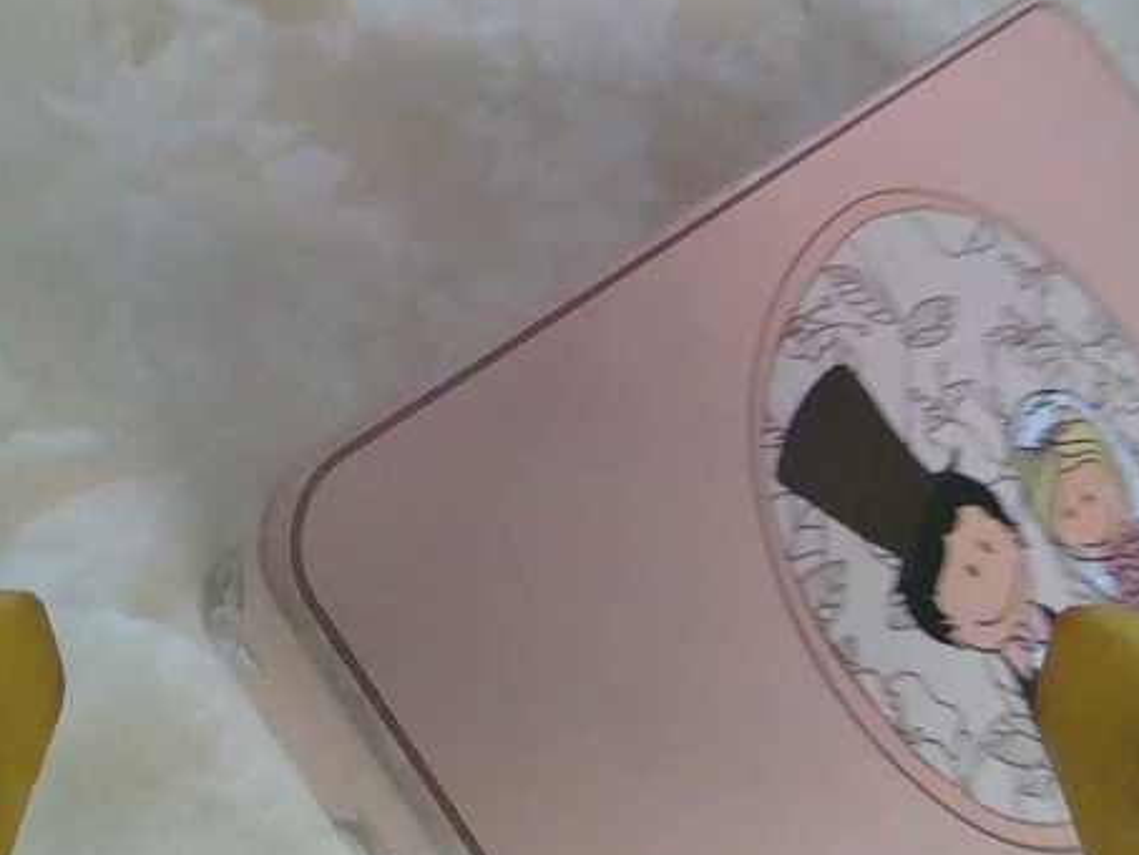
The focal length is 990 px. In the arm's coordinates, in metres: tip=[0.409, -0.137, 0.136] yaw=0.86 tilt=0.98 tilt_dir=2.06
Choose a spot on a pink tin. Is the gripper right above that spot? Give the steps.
Pink tin: pixel (685, 597)
Where the gripper would land: (412, 669)
Error right in the image ~ 0.041 m
Error up in the image ~ 0.011 m
Image right, in the arm's axes = (cos(yaw), sin(yaw)) = (cos(0.86), sin(0.86)) = (0.652, 0.758)
Image up, in the arm's axes = (-sin(yaw), cos(yaw)) = (-0.758, 0.652)
Move = error right * image right + error up * image up = 0.041 * (0.652, 0.758) + 0.011 * (-0.758, 0.652) = (0.018, 0.038) m
Target = tip + move = (0.409, -0.137) + (0.018, 0.038) = (0.427, -0.099) m
Length of the move = sqrt(0.018**2 + 0.038**2) = 0.042 m
Lined up (within 0.02 m)? 0.042 >= 0.02, so no
